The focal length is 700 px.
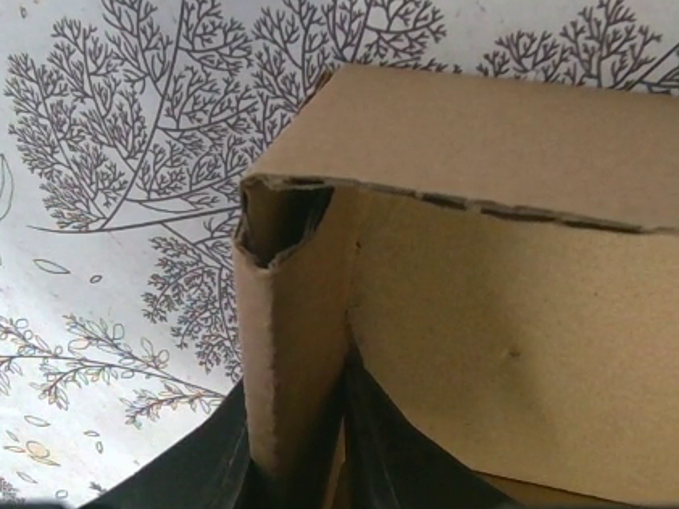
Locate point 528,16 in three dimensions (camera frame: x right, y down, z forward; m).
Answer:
(0.027, -0.034, 0.101)

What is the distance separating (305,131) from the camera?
0.084m

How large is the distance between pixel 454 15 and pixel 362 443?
6.4 cm

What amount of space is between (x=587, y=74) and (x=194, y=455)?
78 millimetres

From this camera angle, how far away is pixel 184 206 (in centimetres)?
13.7

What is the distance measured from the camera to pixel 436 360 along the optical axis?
0.456 feet

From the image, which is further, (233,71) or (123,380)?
(123,380)

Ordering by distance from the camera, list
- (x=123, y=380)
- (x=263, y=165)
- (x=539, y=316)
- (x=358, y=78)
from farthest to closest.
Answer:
(x=123, y=380) > (x=539, y=316) > (x=358, y=78) > (x=263, y=165)

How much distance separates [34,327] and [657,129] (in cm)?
14.6

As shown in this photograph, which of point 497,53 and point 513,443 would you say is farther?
point 513,443

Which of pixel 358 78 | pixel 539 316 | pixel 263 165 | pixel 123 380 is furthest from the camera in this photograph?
pixel 123 380

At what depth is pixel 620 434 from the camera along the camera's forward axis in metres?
0.137

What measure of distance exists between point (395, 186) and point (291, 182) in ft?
0.037

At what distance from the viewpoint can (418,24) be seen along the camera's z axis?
10.6 centimetres

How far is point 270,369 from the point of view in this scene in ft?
0.271

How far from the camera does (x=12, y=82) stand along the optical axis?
13.1cm

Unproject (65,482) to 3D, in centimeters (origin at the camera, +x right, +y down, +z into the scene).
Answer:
(-8.5, 7.1, 21.0)

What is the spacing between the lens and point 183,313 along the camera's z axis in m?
0.154

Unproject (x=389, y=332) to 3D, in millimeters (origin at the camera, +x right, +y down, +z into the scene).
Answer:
(10, 16, 138)

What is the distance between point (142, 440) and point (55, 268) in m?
0.057

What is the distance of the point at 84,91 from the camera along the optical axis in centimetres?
12.8

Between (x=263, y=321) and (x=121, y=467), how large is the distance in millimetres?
142

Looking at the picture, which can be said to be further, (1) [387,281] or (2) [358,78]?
(1) [387,281]
